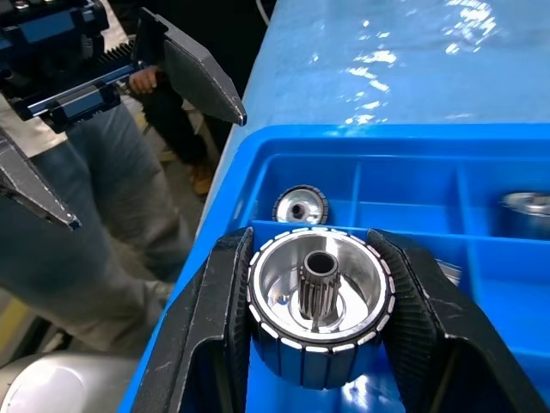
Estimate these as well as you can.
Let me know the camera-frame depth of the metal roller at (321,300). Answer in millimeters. 75
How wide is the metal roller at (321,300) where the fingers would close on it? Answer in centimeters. 3.1
